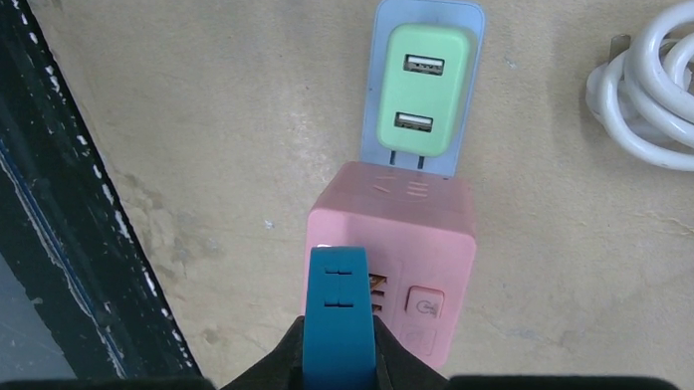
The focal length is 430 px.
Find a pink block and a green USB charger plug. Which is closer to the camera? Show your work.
Pink block: pixel (392, 210), depth ~ 15.3 cm
Green USB charger plug: pixel (430, 53), depth ~ 13.2 cm
Comparison: 13.2 < 15.3
Closer to the camera: green USB charger plug
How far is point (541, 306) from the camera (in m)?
0.24
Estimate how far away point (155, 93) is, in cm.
23.8
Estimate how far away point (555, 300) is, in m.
0.24
